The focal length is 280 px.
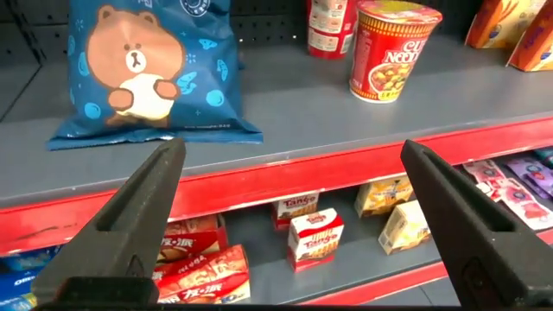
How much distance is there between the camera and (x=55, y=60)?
16.83 inches

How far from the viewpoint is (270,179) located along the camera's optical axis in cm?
29.0

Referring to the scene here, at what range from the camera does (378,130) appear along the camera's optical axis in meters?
0.325

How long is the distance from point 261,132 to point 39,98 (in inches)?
11.20

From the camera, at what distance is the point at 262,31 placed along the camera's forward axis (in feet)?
1.625

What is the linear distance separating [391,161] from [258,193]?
0.513ft

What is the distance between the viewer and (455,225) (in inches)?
3.46

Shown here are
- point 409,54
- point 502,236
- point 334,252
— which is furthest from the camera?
point 334,252

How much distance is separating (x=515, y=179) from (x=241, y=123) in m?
0.864

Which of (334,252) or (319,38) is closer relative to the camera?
(319,38)

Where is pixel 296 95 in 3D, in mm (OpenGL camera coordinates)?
(26, 76, -386)

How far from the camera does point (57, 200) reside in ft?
0.798

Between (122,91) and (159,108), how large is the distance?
0.035 meters

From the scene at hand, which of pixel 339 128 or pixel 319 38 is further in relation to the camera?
pixel 319 38

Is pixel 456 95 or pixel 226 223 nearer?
pixel 456 95

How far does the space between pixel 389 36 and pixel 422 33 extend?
0.034 metres

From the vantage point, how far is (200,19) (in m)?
0.291

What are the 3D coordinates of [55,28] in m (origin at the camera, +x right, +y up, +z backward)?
(-0.318, 0.176, -0.404)

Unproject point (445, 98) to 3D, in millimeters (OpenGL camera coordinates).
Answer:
(227, 71, -384)

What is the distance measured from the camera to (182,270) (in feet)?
1.604

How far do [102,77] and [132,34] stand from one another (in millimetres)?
47

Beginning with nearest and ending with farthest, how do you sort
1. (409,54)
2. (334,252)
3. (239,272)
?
1. (409,54)
2. (239,272)
3. (334,252)

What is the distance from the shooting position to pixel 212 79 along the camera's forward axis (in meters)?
0.283
